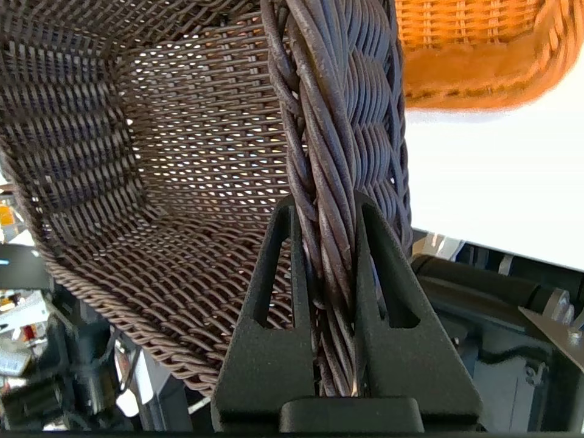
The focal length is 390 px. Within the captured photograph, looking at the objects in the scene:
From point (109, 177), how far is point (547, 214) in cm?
35.1

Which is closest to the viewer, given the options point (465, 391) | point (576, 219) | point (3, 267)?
point (465, 391)

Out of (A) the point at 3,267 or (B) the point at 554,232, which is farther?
(A) the point at 3,267

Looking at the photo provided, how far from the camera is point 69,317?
0.44m

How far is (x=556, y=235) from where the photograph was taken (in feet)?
0.97

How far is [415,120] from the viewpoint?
0.35 meters

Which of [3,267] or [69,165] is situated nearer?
[69,165]

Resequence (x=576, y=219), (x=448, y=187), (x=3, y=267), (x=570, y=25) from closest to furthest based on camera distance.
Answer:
(x=570, y=25), (x=576, y=219), (x=448, y=187), (x=3, y=267)

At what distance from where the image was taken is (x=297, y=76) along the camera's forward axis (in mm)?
111

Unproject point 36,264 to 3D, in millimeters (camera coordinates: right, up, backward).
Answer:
(-728, -131, -1097)

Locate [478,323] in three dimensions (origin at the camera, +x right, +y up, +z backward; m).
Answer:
(0.160, -0.090, -0.339)

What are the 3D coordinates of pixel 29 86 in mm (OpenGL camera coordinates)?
(-192, 97, -282)

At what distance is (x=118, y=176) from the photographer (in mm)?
339

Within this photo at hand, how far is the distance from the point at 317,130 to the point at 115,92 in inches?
11.34

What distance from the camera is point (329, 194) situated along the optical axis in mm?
111

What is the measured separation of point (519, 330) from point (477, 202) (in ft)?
0.35

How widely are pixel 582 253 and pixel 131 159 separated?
1.202 ft

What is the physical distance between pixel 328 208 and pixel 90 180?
0.902 feet

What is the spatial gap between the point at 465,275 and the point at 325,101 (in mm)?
347

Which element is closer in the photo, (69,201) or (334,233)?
(334,233)

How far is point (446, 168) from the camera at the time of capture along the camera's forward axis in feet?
1.11

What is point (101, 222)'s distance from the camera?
323mm

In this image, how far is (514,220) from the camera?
312mm
